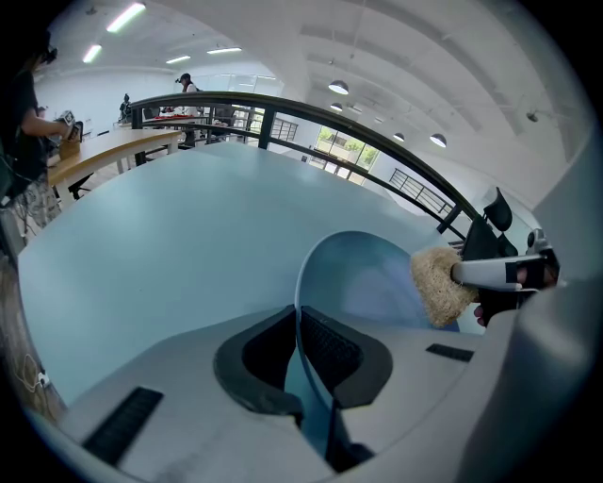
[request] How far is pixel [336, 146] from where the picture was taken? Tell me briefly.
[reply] 544.7 cm.
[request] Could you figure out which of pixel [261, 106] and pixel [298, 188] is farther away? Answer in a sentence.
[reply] Pixel [261, 106] sits farther back.
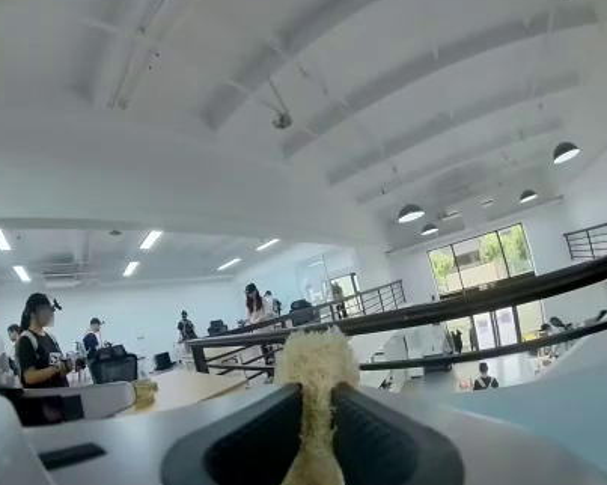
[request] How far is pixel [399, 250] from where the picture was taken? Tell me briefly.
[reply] 603.5 cm.
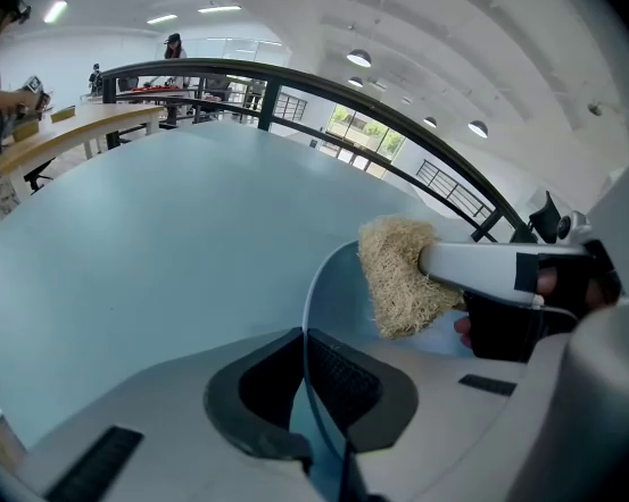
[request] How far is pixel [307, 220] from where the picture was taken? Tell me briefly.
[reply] 23.5 cm.
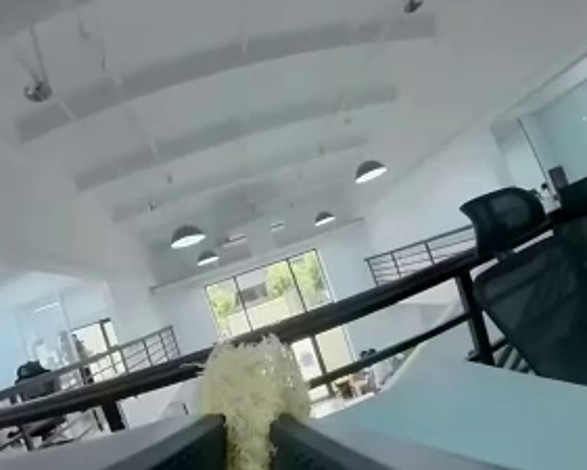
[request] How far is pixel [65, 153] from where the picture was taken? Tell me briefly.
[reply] 339.0 cm.
